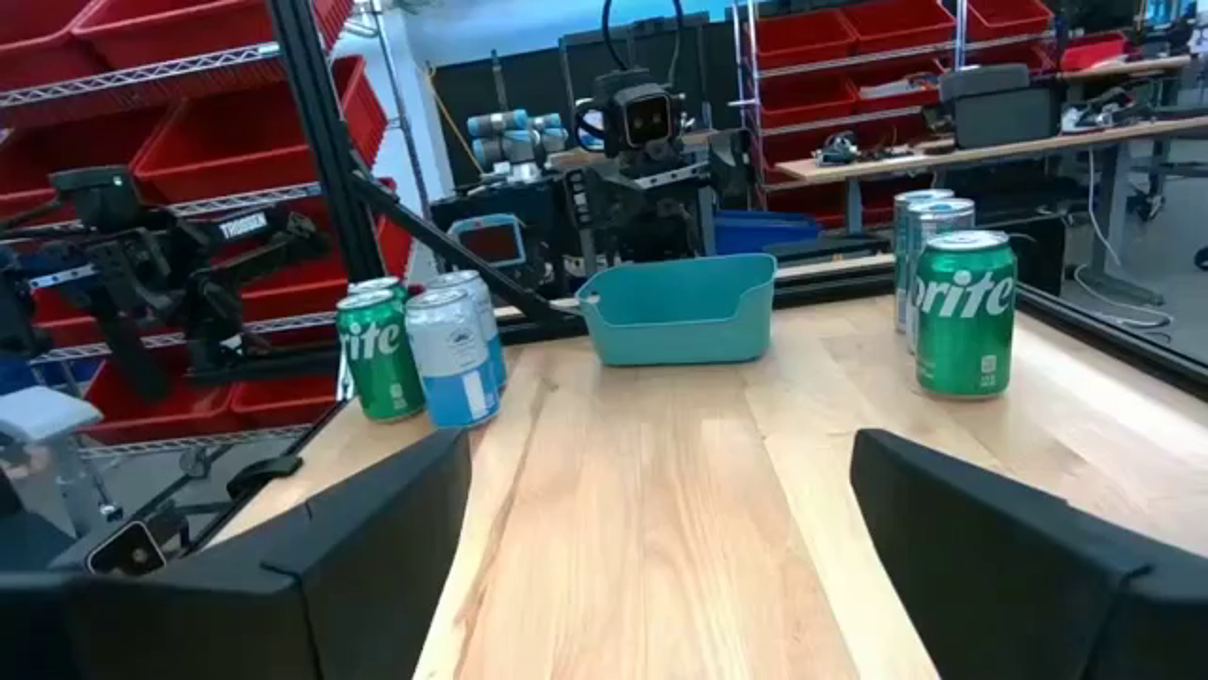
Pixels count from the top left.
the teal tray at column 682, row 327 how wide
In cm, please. That'd be about 18.6 centimeters.
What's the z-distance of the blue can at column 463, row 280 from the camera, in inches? The depth is 23.0 inches.
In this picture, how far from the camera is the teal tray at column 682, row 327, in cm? 60.5 centimeters.
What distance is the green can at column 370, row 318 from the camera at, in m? The depth is 0.561 meters.
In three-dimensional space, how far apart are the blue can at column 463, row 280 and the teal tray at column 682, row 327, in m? Roughly 0.217 meters in a straight line.
